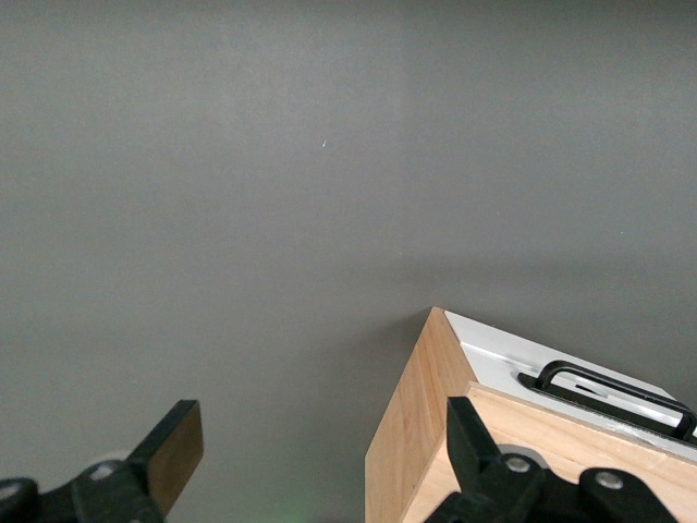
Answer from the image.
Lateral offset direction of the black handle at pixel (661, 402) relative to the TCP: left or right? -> Right, that's it.
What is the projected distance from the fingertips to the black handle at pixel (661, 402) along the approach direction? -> I'd say 0.259 m.
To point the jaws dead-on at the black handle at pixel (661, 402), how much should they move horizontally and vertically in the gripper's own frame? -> Shift 0.329 m right and 0.101 m down.
